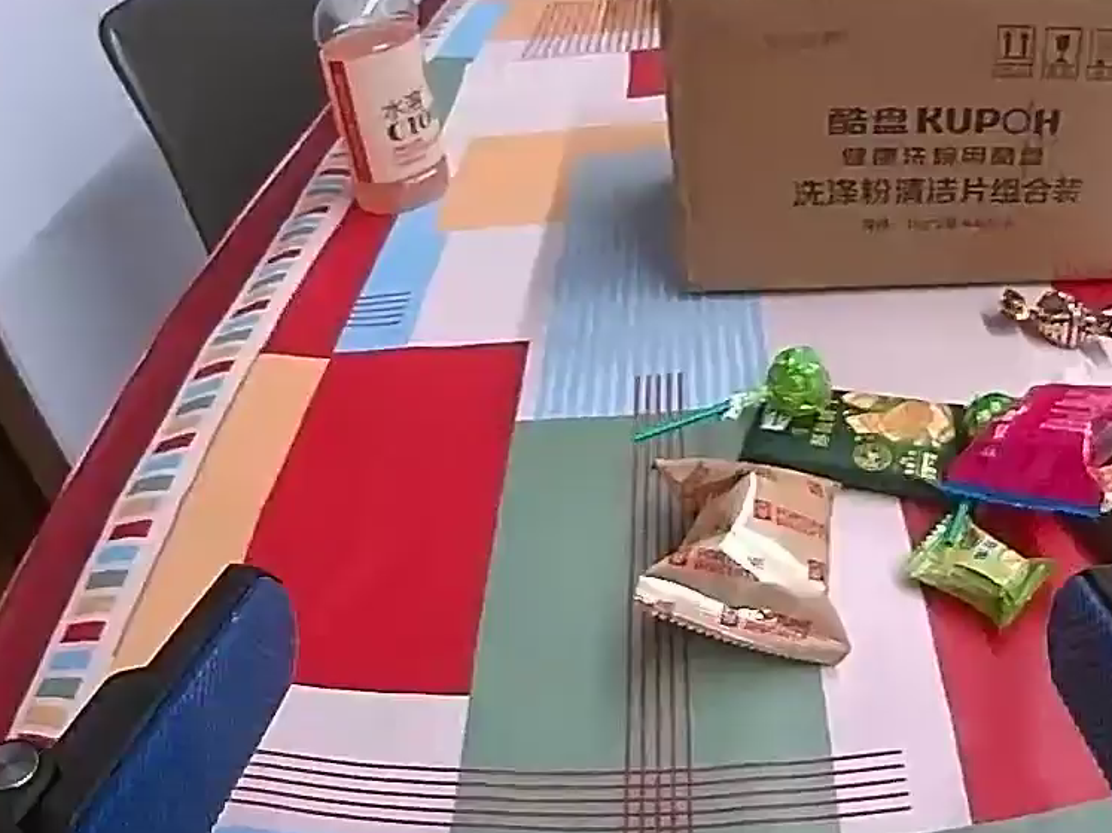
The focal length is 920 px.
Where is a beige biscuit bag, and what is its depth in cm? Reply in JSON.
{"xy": [752, 567], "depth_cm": 26.3}
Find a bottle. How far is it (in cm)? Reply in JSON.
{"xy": [371, 57], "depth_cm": 49.1}
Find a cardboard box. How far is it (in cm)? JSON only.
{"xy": [834, 57], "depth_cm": 36.0}
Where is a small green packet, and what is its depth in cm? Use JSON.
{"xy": [959, 561], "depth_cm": 28.1}
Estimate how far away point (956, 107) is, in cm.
36.9
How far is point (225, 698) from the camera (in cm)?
8.8
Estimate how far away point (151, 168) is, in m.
1.161
